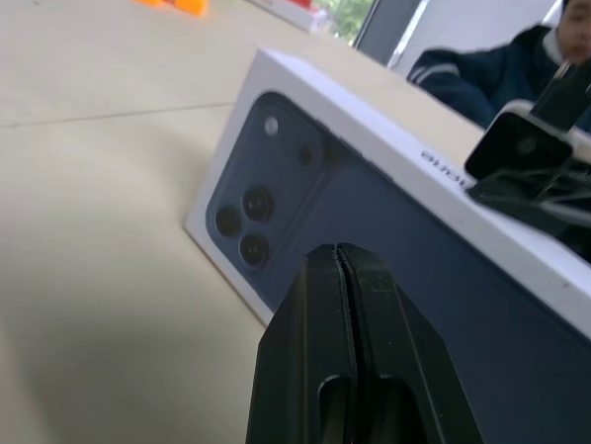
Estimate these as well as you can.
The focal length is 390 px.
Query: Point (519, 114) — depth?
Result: About 18.1 cm
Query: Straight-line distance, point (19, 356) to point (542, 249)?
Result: About 16.5 cm
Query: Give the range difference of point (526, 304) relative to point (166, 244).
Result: About -7.4 cm
